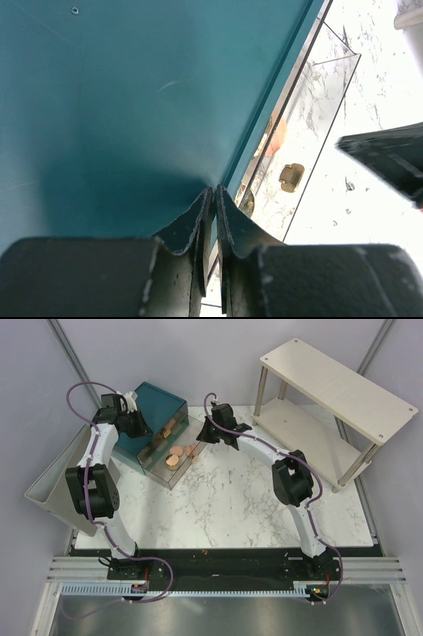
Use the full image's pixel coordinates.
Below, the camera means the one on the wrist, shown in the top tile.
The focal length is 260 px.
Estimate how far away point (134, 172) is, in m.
0.129
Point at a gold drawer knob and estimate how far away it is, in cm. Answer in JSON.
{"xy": [291, 175], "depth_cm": 32.0}
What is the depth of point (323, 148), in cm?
39.6
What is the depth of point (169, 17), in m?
0.126
